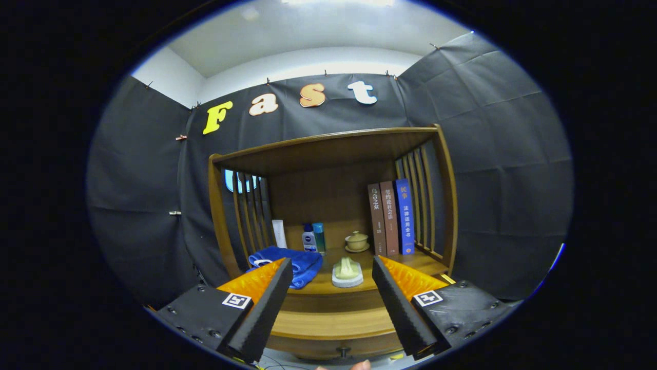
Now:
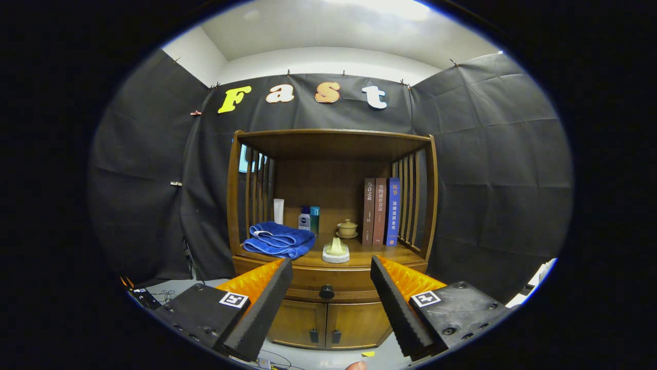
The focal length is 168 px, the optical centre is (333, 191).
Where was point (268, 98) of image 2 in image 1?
[251, 111]
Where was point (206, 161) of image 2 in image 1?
[201, 184]
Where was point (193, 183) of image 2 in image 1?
[192, 210]
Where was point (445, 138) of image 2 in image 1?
[445, 125]
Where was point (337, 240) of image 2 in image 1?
[347, 259]
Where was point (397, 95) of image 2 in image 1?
[385, 87]
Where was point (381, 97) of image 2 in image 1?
[369, 92]
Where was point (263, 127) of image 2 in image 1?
[251, 143]
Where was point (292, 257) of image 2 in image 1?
[298, 286]
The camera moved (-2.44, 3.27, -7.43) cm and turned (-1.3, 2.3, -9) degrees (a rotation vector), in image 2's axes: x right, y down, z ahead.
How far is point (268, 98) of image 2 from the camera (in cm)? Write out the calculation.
Same point in image 1: (251, 111)
Lens distortion: too large to triangulate
Depth ~ 107.3 cm
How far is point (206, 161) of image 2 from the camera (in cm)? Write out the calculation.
Same point in image 1: (201, 184)
Lens distortion: too large to triangulate
Depth ~ 98.9 cm
